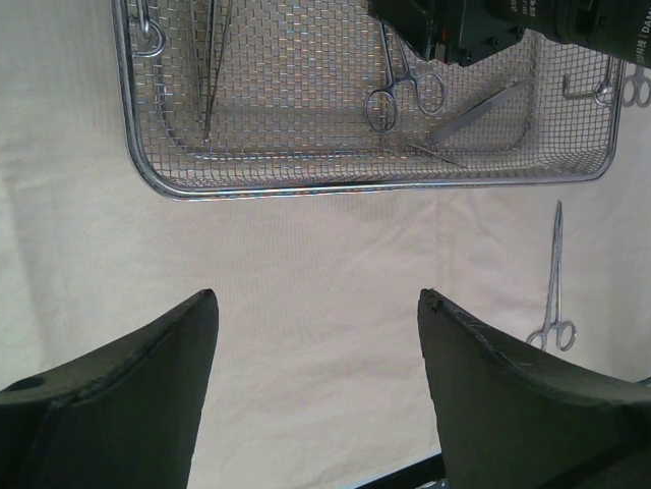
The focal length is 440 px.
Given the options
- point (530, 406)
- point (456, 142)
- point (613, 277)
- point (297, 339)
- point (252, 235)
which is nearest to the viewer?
point (530, 406)

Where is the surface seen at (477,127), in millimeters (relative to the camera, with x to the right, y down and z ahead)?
(125, -96, 359)

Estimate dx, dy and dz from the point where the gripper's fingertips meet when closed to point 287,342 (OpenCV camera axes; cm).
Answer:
(-2.5, 5.3, 17.0)

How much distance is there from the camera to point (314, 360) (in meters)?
0.332

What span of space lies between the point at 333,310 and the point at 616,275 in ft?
1.155

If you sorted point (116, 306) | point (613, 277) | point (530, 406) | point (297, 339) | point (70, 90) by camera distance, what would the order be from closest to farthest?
point (530, 406) < point (70, 90) < point (116, 306) < point (297, 339) < point (613, 277)

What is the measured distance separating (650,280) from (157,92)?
0.564 meters

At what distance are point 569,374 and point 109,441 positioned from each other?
8.1cm

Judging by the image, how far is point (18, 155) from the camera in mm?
228

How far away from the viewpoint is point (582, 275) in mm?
456

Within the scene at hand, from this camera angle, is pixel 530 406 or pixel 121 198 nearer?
pixel 530 406

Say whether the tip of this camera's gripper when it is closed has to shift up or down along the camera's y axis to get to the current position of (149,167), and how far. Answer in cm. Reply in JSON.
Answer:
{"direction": "up", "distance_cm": 5.3}

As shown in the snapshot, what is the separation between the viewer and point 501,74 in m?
0.361

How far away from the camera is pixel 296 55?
0.929ft

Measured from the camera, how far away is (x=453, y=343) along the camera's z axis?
0.359 feet

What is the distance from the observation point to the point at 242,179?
281mm

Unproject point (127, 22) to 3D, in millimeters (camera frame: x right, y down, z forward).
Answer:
(-83, -93, 182)

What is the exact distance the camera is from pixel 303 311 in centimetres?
32.0

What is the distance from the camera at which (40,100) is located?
0.746ft

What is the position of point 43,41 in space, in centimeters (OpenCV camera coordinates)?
(-14.7, -10.5, 22.4)

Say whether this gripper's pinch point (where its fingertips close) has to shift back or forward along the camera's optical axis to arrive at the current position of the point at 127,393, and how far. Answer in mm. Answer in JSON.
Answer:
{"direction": "back", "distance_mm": 70}

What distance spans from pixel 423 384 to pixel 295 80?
0.891 ft

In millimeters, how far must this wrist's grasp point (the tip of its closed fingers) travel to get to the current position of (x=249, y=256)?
153

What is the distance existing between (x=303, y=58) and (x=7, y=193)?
19.0 centimetres

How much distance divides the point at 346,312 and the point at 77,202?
0.196m

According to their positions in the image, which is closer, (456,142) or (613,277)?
(456,142)
